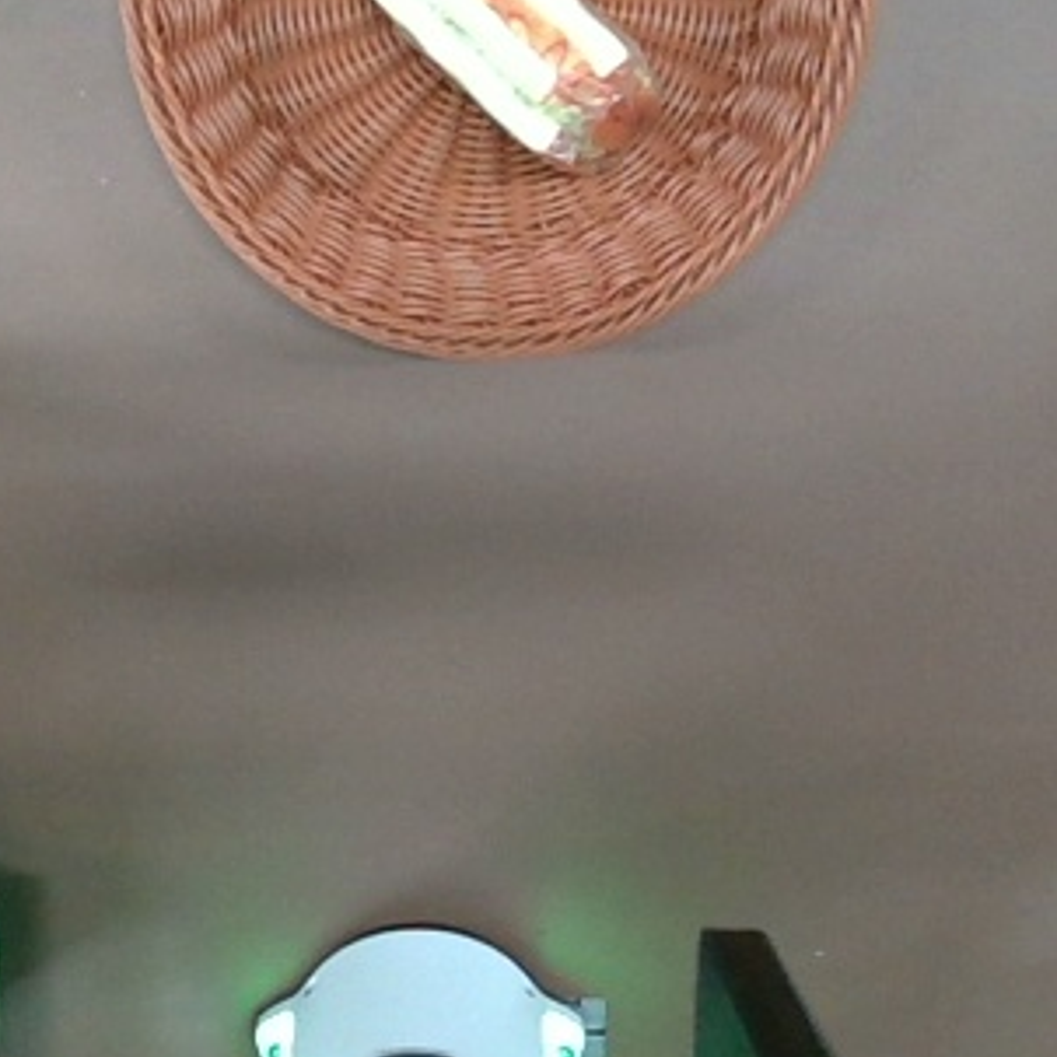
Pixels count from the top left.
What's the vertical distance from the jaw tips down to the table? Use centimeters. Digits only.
48.5

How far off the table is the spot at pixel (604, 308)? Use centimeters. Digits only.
5.2

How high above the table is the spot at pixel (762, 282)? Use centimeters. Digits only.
0.0

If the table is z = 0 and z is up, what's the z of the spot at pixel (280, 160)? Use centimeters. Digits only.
2.0

